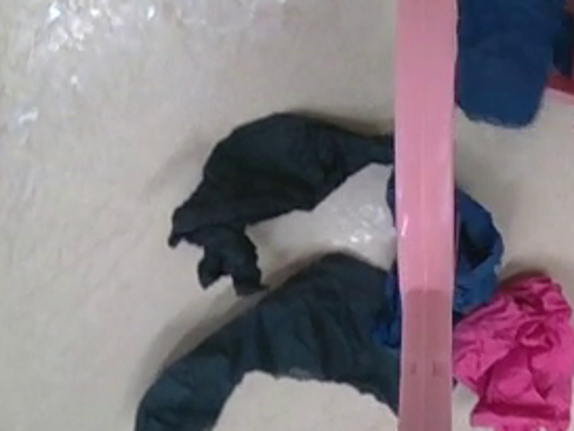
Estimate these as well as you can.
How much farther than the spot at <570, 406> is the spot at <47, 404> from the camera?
2.1 inches farther.
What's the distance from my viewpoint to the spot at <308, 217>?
Looks like 13.2 inches.
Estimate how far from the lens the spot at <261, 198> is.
Roughly 12.3 inches from the viewpoint.
